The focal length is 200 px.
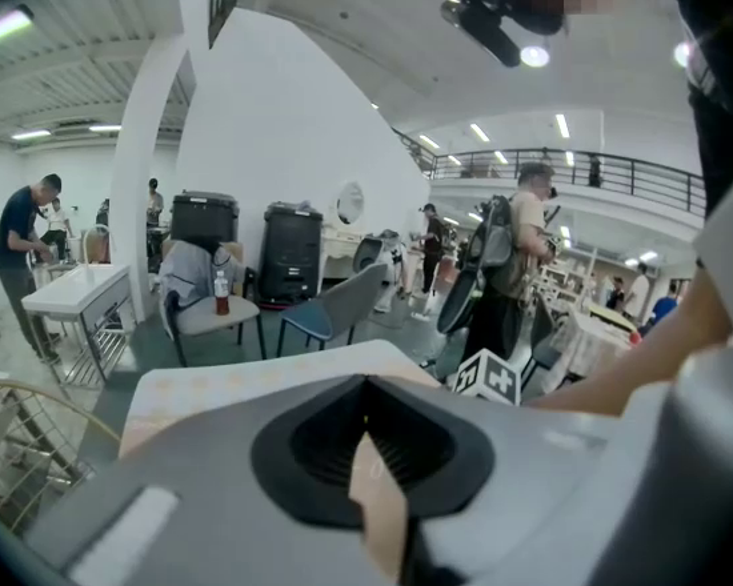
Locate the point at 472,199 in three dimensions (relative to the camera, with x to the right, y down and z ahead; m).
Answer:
(2.933, -2.528, 4.794)

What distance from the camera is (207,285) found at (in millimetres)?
1015

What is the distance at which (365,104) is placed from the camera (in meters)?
2.242

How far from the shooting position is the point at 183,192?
44.99 inches

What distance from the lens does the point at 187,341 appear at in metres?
1.128

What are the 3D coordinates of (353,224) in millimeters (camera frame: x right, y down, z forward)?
(-186, -1023, 2862)

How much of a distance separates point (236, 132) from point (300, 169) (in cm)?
88.1

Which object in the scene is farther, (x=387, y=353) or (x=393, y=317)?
(x=393, y=317)

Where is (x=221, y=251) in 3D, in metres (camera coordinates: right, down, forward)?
(-0.871, -0.240, 1.026)

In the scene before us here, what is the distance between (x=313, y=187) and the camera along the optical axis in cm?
234.5

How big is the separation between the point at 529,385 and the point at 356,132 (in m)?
3.869

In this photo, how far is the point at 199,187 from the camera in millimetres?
1568

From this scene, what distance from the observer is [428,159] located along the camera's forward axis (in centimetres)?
542.4

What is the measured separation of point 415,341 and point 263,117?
3.026m

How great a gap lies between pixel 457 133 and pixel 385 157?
6067 millimetres

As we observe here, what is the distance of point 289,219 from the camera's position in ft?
5.496

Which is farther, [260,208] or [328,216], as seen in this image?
[328,216]

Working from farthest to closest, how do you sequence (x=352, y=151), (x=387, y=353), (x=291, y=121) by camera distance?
1. (x=352, y=151)
2. (x=291, y=121)
3. (x=387, y=353)

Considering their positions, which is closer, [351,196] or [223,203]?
[223,203]

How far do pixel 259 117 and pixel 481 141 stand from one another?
26.797ft

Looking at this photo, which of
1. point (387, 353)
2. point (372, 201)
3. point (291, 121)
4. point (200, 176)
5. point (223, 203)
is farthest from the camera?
point (372, 201)

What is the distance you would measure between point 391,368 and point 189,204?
1.792 metres

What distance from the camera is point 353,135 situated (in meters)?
2.344
